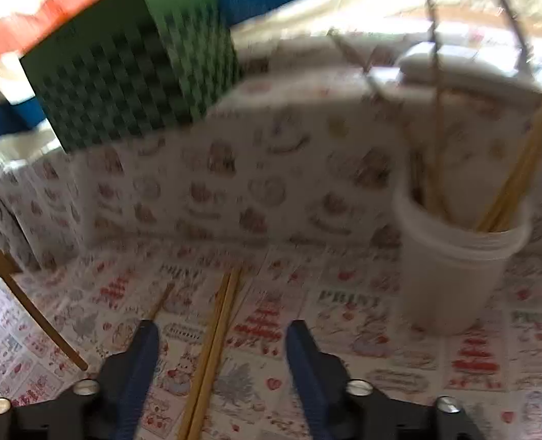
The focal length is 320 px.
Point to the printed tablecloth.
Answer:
[479,392]

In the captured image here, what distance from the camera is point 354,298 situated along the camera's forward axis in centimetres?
25.1

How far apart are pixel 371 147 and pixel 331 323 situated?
0.139 metres

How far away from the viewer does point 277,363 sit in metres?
0.213

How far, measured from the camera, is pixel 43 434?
49 millimetres

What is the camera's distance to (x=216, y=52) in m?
0.266

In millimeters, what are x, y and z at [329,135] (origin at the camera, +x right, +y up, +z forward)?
(46, 65, 234)

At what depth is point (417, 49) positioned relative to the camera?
23.7 cm

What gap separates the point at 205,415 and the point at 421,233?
0.183 meters

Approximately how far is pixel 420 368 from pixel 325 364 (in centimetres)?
14.7

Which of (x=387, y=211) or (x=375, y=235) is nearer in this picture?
(x=387, y=211)

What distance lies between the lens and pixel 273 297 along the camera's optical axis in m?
0.267

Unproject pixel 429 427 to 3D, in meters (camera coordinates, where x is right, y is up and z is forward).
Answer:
(0.045, -0.053, 0.062)

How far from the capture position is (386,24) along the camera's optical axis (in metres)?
0.259

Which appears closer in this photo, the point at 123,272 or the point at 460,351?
the point at 460,351

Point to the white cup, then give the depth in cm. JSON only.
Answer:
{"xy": [458, 270], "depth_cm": 15.8}

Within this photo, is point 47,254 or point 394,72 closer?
point 394,72

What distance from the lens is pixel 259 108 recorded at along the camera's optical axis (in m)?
0.237

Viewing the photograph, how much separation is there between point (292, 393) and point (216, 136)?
0.212 m
